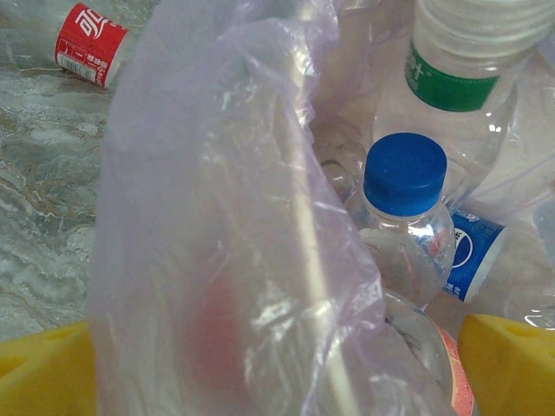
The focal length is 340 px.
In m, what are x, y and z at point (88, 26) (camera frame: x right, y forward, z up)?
(-0.176, 0.307, 0.167)

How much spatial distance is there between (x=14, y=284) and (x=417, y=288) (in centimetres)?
29.3

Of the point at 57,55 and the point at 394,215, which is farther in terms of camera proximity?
the point at 57,55

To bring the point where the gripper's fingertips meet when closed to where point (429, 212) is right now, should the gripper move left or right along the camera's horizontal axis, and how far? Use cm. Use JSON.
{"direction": "right", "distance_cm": 5.8}

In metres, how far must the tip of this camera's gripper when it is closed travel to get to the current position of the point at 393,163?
0.075

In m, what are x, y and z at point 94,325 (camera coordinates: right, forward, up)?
(-0.047, 0.085, -0.029)

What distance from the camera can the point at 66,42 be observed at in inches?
11.96

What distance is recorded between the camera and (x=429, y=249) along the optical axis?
14.6 centimetres

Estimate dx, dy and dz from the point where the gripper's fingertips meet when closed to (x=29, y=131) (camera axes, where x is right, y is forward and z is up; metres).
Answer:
(-0.231, 0.213, 0.105)

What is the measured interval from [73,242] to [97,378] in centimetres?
25.2

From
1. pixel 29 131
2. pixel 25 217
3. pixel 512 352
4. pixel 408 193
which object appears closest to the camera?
pixel 512 352

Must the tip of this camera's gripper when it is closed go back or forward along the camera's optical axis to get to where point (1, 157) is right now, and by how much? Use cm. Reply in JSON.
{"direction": "forward", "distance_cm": 19.4}

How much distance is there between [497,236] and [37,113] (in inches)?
15.53

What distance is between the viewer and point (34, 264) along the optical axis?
0.274 metres

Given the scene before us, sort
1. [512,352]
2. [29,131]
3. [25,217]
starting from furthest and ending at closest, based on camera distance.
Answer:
[29,131]
[25,217]
[512,352]

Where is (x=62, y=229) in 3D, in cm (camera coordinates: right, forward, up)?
(-19.1, 29.4, -1.8)

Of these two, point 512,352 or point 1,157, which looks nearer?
point 512,352

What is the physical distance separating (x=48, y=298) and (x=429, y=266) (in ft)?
0.936

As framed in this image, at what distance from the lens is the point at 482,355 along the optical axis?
8.2 cm

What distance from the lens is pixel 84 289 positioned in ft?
0.944

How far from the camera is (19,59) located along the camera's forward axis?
323 mm

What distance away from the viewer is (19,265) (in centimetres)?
26.9

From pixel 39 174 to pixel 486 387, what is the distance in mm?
350

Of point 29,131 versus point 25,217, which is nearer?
point 25,217

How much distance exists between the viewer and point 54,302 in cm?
27.3

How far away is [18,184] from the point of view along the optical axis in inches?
11.32
